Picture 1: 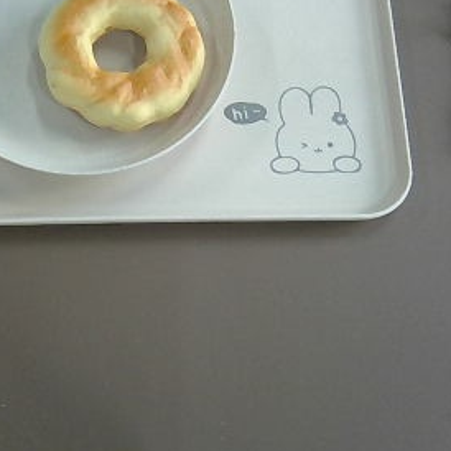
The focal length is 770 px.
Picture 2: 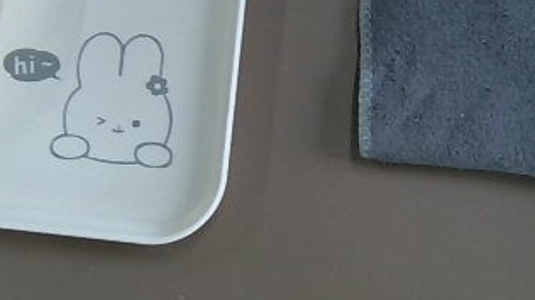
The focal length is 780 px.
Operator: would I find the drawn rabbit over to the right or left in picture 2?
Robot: Left
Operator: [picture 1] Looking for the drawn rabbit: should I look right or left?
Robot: Right
